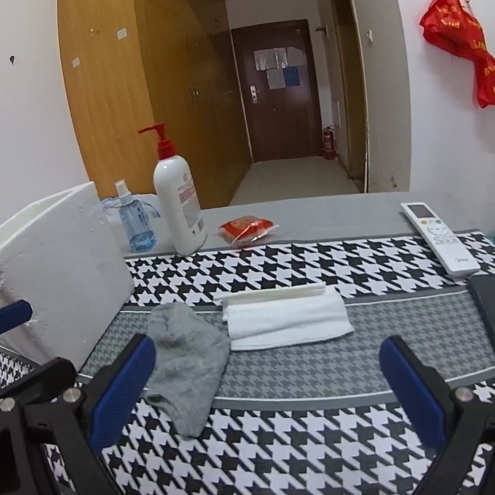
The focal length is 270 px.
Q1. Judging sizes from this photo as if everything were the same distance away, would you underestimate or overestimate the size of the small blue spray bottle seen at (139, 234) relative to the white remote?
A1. Underestimate

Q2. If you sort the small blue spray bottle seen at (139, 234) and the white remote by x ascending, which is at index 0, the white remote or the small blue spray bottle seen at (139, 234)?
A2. The small blue spray bottle

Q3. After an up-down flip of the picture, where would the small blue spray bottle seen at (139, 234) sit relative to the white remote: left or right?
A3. Left

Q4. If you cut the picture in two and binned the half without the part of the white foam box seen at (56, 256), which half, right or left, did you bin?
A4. Right

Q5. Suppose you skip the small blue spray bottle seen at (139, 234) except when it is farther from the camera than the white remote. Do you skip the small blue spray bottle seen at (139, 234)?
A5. No

